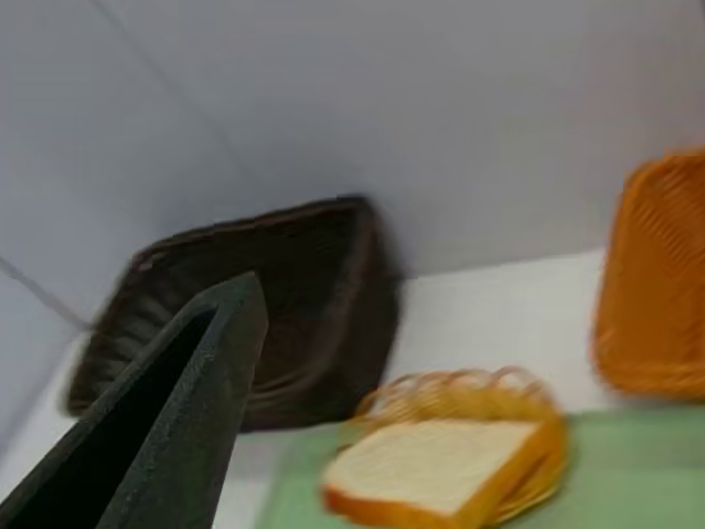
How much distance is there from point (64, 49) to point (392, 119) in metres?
0.256

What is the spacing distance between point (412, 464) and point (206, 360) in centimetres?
43.2

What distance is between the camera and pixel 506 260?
2.312ft

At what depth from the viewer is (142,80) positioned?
2.246 ft

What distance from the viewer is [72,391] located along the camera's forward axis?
764 mm

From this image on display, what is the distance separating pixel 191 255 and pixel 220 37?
0.842 ft

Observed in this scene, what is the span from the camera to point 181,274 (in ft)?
2.790

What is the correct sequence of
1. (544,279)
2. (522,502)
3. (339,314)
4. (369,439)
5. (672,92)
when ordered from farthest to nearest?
(544,279) → (339,314) → (369,439) → (672,92) → (522,502)

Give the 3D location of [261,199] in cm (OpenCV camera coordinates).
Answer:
(-7.5, -5.5, 75.5)

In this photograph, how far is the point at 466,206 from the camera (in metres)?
0.671

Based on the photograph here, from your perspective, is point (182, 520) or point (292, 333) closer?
point (182, 520)

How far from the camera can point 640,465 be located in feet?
1.644

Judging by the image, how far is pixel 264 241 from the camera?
30.35 inches

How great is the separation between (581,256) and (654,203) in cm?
11.7

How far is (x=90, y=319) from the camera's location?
104.4cm

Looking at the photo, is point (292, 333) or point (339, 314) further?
point (292, 333)

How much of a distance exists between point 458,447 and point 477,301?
19.8cm

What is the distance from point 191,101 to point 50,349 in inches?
18.79

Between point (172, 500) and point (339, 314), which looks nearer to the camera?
point (172, 500)

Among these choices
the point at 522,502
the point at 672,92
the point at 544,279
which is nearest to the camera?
the point at 522,502

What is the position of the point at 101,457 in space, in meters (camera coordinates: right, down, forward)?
(-0.025, 0.020, 0.090)

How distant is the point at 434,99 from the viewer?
595 mm

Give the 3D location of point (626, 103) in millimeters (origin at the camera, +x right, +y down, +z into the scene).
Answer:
(181, -108, 538)
